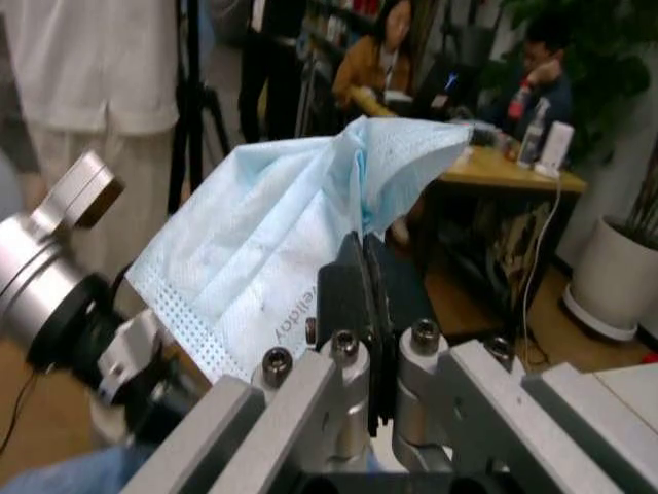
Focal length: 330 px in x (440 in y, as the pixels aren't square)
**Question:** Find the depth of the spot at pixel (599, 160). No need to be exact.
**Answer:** Approximately 228 centimeters.

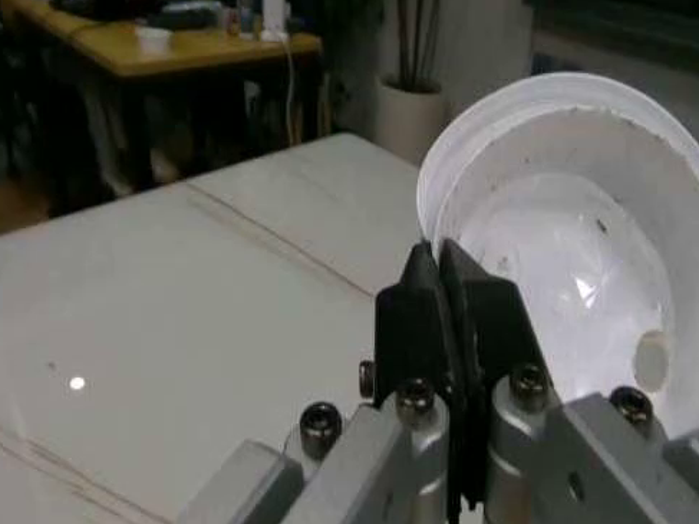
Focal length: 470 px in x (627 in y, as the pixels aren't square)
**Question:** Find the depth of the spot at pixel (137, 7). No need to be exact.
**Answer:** Approximately 182 centimeters.

